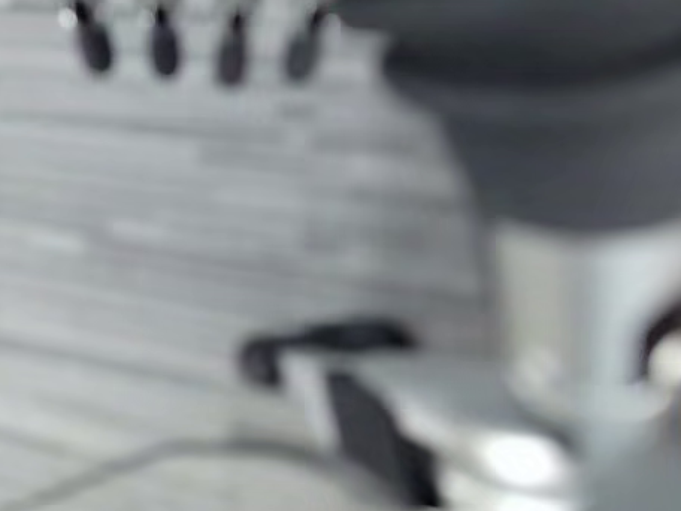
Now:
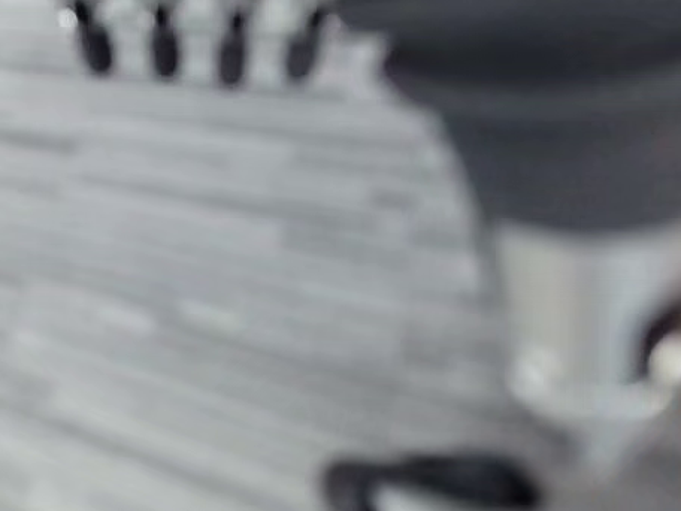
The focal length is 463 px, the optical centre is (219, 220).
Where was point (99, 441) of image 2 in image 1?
[42, 354]
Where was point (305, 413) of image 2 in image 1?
[226, 306]
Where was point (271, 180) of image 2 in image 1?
[182, 100]
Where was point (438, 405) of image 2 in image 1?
[335, 286]
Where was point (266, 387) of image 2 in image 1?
[191, 288]
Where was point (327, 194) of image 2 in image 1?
[234, 111]
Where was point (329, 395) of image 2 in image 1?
[245, 288]
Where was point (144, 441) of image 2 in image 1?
[84, 348]
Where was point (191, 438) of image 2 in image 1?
[128, 340]
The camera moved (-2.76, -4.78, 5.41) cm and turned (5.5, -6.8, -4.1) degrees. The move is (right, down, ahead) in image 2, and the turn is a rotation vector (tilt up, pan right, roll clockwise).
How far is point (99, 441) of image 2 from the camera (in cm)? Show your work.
In image 1: (42, 354)
Lens distortion: small
Corrected for the turn = (42, 354) rotated by (-5.5, 6.8, 4.1) degrees = (88, 386)
Disparity in y = 386 - 441 = -55 px
Pixels from centre = 386 - 220 = 166 px
Depth = (focal length * move down - pixels from centre * move ahead) / disparity = (463 * (-4.78) - 166 * 5.41) / (-55) = (-2213.14 - 898.06) / (-55) = -3111.2 / (-55) = 56.6 cm
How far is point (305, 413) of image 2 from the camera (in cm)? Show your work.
In image 1: (226, 306)
Lens distortion: small
Corrected for the turn = (226, 306) rotated by (-5.5, 6.8, 4.1) degrees = (274, 356)
Disparity in y = 356 - 413 = -57 px
Pixels from centre = 356 - 220 = 136 px
Depth = (focal length * move down - pixels from centre * move ahead) / disparity = (463 * (-4.78) - 136 * 5.41) / (-57) = (-2213.14 - 735.76) / (-57) = -2948.9 / (-57) = 51.7 cm
